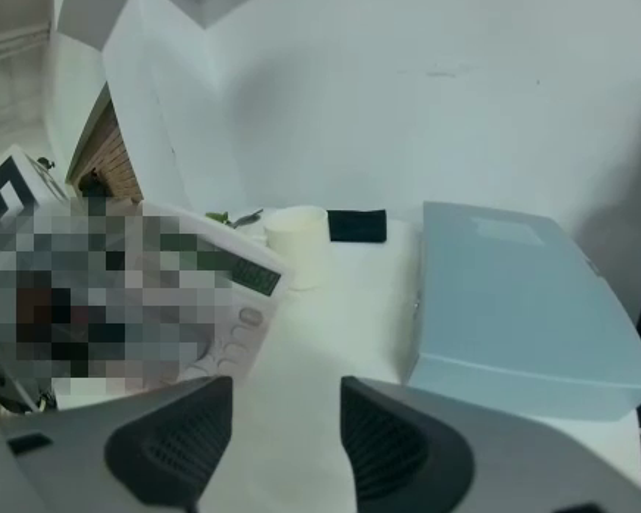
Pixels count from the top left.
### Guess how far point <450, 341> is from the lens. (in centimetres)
14.7 centimetres

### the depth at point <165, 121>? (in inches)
16.9 inches

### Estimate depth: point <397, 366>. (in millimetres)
194 millimetres

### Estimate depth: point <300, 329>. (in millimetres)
241 millimetres

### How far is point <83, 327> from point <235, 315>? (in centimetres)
9.7 centimetres

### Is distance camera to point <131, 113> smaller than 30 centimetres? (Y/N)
N

